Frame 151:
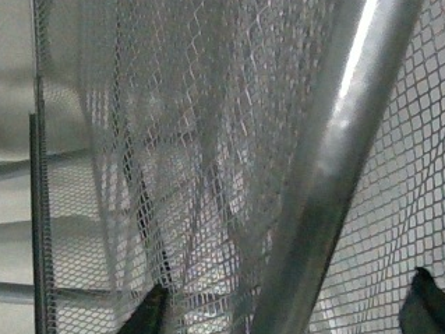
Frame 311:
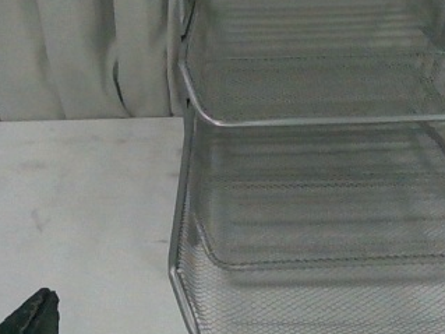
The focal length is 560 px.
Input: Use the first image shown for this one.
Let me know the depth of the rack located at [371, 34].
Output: The distance between the lens and the rack located at [371, 34] is 2.6 inches.
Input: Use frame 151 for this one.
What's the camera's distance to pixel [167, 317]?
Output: Along the camera's viewing axis, pixel [167, 317] is 3.4 inches out.
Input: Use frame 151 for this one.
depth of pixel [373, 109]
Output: Measured from the camera, pixel [373, 109] is 2.8 inches away.
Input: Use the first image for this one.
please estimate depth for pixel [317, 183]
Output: Pixel [317, 183] lies at roughly 2.9 inches from the camera.
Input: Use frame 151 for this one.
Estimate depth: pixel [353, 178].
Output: As far as I can tell, pixel [353, 178] is 2.9 inches from the camera.
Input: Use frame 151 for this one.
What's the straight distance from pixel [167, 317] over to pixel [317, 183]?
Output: The actual distance between pixel [167, 317] and pixel [317, 183] is close to 1.3 inches.
